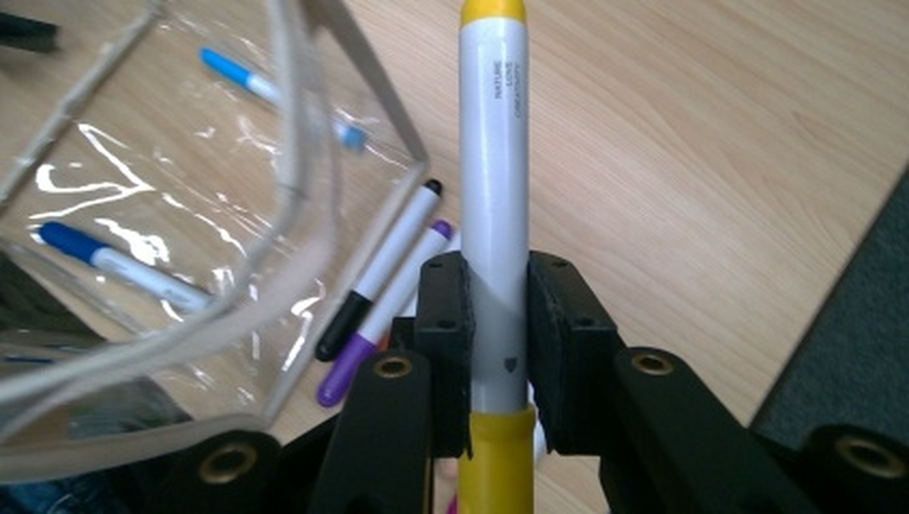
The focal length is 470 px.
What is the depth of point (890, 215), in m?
0.961
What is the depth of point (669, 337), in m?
0.295
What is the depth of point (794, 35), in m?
0.337
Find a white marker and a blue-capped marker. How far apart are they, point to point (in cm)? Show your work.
White marker: pixel (329, 392), depth ~ 27.5 cm
Blue-capped marker: pixel (61, 236), depth ~ 30.1 cm
Offset in the image plane ~ 20.5 cm
Depth offset = 30.1 - 27.5 = 2.6 cm
Distance = sqrt(offset in the image plane**2 + depth offset**2) = sqrt(20.5**2 + 2.6**2) = 20.7 cm
